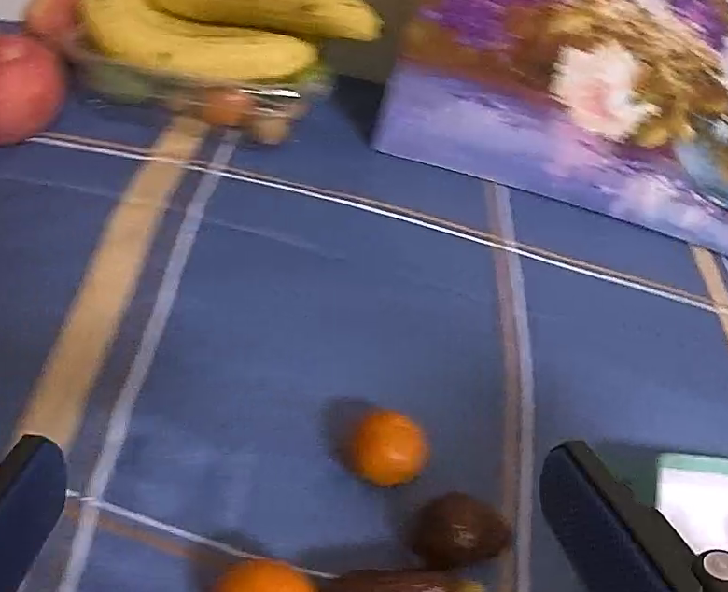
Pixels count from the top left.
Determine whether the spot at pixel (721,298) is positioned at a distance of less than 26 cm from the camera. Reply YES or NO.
NO

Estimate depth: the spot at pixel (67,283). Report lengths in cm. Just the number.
27.9

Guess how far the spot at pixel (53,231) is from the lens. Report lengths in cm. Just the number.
29.7

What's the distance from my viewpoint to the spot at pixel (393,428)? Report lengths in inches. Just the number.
9.9

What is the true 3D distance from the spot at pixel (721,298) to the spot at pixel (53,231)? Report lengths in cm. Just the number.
49.6

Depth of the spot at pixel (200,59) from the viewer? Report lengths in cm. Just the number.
33.8

